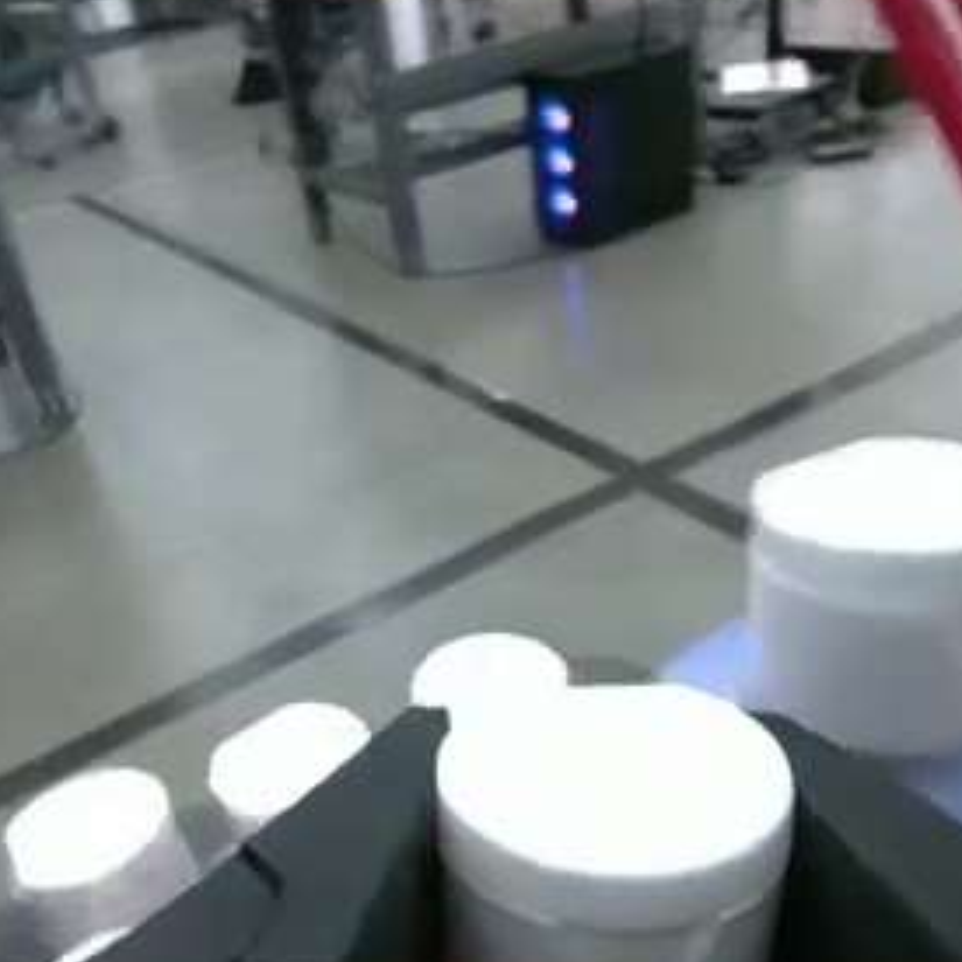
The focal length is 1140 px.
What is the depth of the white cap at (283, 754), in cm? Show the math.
Actual size ~ 2.5 cm
Opposite edges: (221, 800), (343, 711)
Apparent size = sqrt((343 - 221)**2 + (800 - 711)**2) = 151 px
Distance from the camera = focal length * actual size / apparent size = 1140 * 2.5 / 151 = 18.9 cm
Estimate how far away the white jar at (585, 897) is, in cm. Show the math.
Actual size ~ 2.4 cm
Opposite edges: (446, 897), (774, 897)
Apparent size = 774 - 446 = 328 px
Distance from the camera = focal length * actual size / apparent size = 1140 * 2.4 / 328 = 8.3 cm
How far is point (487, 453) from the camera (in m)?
2.342
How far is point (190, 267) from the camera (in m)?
3.658
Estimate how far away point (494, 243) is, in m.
3.430
